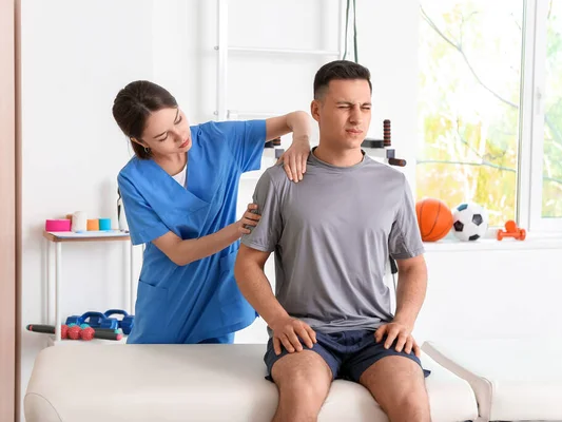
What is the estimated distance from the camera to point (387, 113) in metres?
3.86

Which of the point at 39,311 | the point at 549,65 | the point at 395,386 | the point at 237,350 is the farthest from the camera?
the point at 549,65

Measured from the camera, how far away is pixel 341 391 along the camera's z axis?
1.65 m

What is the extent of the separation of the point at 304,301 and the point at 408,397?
338 mm

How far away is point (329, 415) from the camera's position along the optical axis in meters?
1.61

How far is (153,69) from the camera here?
3534mm

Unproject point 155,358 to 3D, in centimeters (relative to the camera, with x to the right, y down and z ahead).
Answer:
(-28, 33, 185)

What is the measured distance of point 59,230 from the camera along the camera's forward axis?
128 inches

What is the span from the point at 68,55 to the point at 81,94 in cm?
17

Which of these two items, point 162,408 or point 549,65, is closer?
point 162,408

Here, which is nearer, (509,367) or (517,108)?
(509,367)

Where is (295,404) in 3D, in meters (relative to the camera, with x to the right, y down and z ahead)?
(0.03, 0.37, 1.54)

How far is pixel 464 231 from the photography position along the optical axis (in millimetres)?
3867

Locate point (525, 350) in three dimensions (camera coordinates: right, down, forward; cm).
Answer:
(61, 35, 204)

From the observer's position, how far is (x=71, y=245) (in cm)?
339

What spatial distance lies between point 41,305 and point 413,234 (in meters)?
2.00

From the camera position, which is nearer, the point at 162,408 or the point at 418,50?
the point at 162,408

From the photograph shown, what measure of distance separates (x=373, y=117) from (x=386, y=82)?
0.60ft

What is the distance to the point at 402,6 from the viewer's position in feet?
12.6

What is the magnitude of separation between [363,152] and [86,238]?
1.59 metres

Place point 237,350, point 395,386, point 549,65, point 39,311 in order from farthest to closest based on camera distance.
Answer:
point 549,65, point 39,311, point 237,350, point 395,386

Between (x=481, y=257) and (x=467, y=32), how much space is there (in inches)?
44.7

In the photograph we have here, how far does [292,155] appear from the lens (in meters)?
1.83
